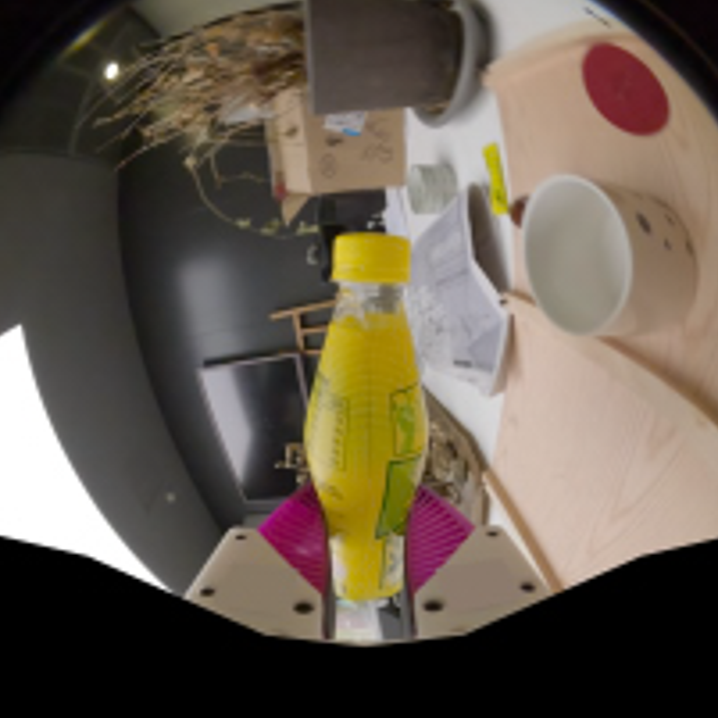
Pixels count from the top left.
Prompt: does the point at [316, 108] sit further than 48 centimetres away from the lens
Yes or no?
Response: No

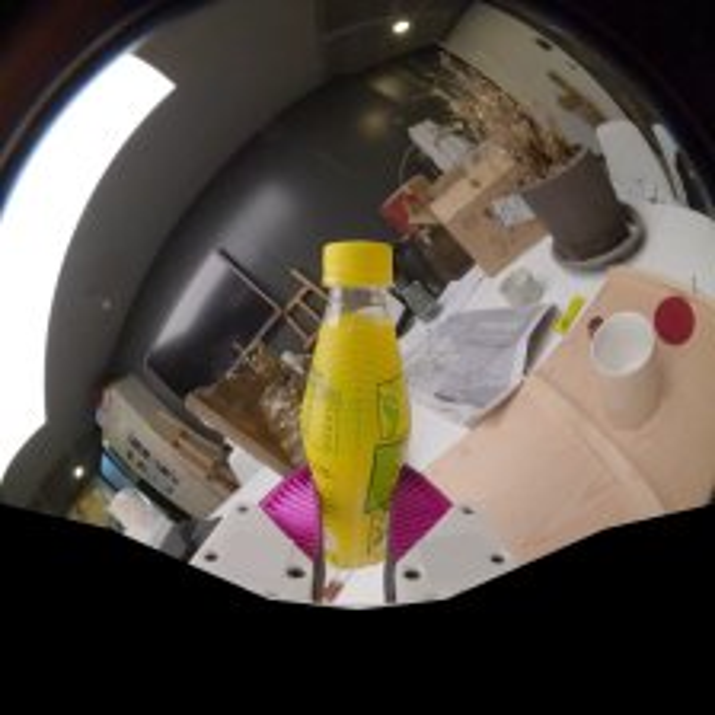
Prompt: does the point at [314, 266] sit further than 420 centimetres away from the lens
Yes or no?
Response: No

